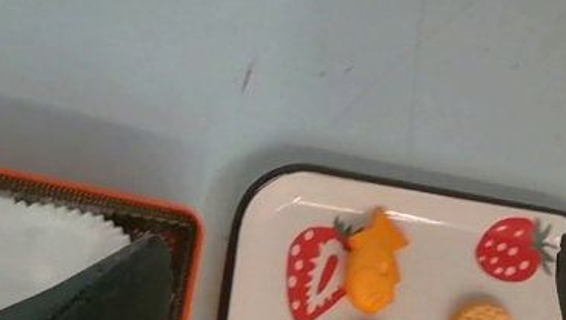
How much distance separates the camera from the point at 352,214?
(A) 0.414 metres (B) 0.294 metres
A
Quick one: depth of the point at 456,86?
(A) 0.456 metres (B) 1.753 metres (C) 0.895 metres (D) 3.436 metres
A
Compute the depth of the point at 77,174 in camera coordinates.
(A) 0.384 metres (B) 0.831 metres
A
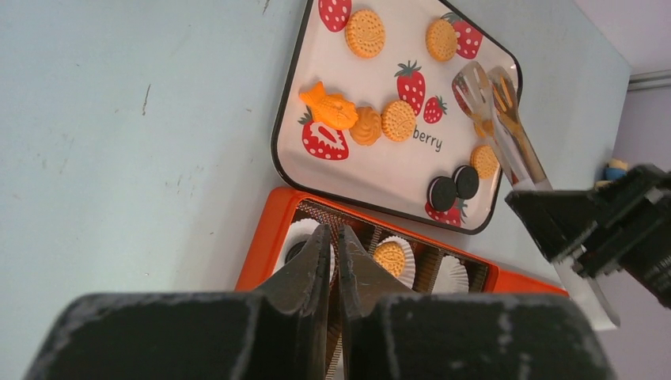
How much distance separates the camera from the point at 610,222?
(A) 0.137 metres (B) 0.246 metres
B
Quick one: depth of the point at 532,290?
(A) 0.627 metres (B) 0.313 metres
A
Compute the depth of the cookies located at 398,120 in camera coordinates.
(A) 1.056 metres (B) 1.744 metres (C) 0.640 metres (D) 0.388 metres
D
